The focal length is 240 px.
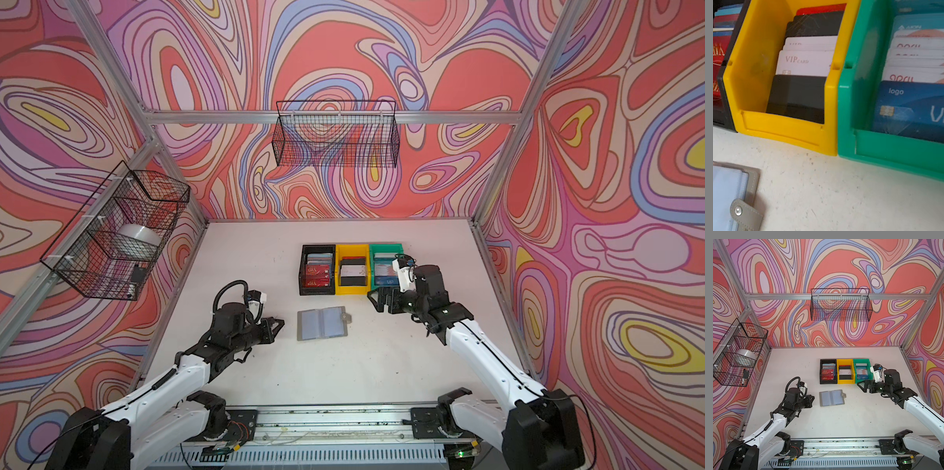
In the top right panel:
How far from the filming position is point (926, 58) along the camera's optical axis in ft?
0.861

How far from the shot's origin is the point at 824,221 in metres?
0.245

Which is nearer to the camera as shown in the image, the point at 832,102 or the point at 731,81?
the point at 832,102

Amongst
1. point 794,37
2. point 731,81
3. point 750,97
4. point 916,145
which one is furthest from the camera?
point 794,37

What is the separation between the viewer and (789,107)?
11.74 inches

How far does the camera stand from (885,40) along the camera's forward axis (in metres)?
0.281

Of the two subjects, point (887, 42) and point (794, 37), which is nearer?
point (887, 42)

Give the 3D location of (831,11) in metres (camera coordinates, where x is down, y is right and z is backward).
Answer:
(-0.114, -0.001, -0.311)

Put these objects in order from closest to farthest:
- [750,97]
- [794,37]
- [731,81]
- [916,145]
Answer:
[916,145] < [731,81] < [750,97] < [794,37]

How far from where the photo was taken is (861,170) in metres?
0.256

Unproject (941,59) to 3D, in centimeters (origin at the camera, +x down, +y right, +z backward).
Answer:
(-4.5, 9.4, -25.8)

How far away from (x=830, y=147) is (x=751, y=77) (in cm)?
12.1

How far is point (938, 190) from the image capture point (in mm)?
237

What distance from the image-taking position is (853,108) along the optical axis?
8.72 inches

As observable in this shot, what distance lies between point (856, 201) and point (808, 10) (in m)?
0.222

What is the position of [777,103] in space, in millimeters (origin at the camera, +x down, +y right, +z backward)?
(-14, -66, -304)

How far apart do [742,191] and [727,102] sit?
0.099 metres

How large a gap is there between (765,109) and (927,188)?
0.187 meters

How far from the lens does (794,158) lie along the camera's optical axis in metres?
0.278

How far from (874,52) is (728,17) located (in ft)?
0.727

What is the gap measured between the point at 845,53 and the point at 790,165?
0.421ft

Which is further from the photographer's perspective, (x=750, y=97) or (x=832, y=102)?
(x=750, y=97)

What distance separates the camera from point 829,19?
0.308 metres
